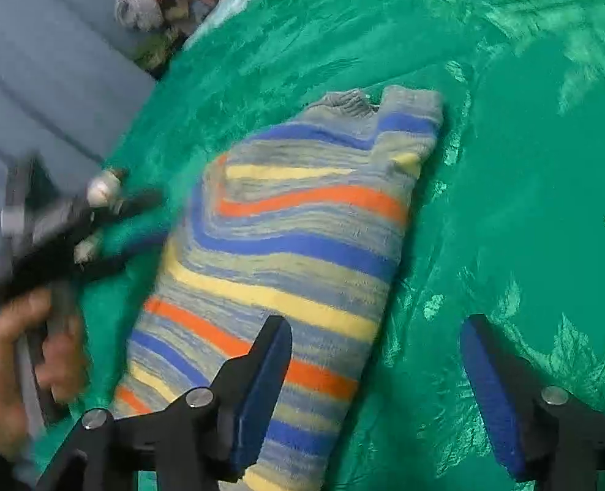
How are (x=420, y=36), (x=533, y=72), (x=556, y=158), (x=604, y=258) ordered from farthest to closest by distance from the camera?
(x=420, y=36), (x=533, y=72), (x=556, y=158), (x=604, y=258)

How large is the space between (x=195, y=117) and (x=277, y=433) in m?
0.454

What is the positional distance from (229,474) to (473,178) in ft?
0.430

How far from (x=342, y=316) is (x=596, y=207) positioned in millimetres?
97

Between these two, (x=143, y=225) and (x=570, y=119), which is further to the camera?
(x=143, y=225)

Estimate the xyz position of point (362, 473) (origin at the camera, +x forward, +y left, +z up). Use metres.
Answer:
(0.116, -0.018, -0.082)

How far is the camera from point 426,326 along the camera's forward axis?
125mm

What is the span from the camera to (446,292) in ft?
0.408

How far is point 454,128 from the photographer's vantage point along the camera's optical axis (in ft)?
0.504

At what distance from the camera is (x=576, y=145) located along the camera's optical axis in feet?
0.349

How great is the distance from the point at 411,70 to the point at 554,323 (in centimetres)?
16.6

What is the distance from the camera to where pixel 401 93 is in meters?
0.170

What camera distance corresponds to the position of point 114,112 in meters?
1.677

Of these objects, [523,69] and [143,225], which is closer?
[523,69]

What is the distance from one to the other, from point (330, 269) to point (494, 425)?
0.083 m

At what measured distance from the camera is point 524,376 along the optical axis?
0.245ft

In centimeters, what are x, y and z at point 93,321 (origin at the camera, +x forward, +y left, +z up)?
(43.9, 28.1, -10.2)

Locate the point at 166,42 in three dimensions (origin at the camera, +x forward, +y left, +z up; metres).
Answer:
(1.793, 0.809, 1.099)

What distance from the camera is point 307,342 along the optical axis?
5.30 inches

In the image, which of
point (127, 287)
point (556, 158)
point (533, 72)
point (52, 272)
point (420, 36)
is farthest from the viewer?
point (127, 287)

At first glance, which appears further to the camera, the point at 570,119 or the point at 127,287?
the point at 127,287

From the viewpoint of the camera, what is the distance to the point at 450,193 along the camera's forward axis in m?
0.141

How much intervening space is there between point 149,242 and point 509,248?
30.4 cm
